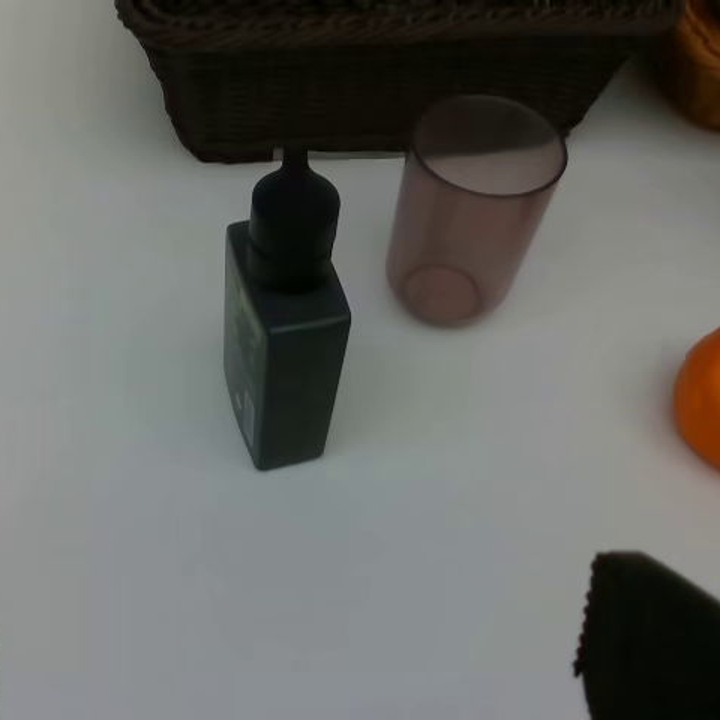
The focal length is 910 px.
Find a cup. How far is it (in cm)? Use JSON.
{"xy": [471, 209], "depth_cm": 39.0}
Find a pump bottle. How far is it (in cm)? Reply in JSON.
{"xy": [284, 338], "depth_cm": 33.5}
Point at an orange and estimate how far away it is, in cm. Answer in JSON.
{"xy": [710, 396], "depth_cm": 40.1}
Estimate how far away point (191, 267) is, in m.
0.484
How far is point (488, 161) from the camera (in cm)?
41.4
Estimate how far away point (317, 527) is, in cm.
39.7
